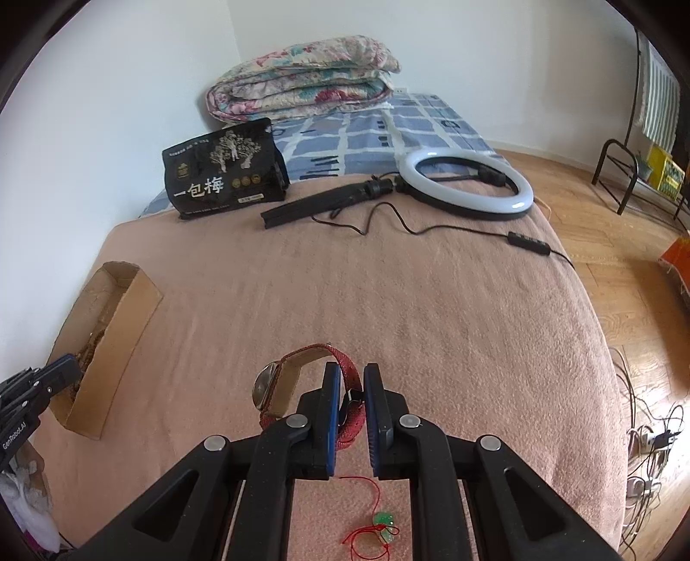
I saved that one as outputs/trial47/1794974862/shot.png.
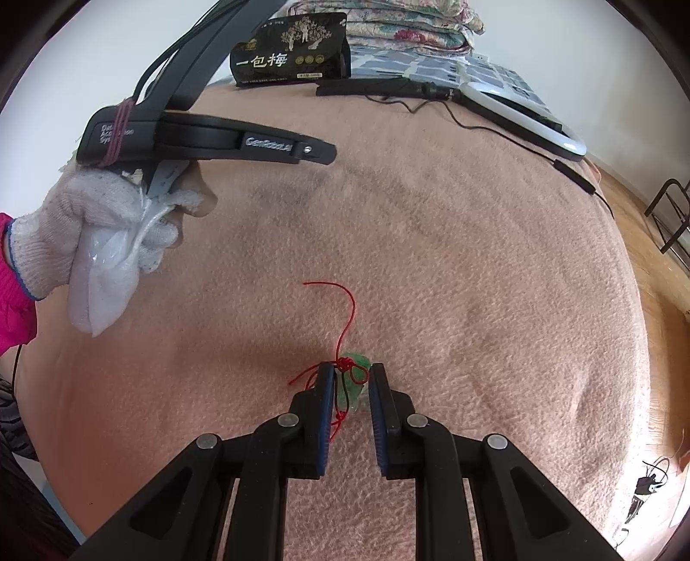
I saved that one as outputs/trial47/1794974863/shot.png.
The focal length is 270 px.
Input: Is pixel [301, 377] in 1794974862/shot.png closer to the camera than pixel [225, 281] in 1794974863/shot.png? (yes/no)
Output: no
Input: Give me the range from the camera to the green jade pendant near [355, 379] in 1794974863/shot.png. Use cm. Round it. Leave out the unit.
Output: 13
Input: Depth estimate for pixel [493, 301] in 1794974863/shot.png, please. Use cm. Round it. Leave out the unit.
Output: 15
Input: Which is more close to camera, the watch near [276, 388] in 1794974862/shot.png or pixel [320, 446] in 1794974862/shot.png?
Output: pixel [320, 446] in 1794974862/shot.png
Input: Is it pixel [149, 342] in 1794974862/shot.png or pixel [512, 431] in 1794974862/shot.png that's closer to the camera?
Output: pixel [512, 431] in 1794974862/shot.png
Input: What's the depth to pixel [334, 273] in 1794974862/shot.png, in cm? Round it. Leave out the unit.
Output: 32
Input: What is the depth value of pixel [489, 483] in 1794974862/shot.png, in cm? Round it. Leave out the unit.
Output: 5
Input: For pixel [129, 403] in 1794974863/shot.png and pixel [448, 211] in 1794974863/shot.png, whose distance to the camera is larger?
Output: pixel [448, 211] in 1794974863/shot.png
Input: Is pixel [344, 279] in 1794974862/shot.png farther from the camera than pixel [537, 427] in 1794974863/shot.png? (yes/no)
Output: yes
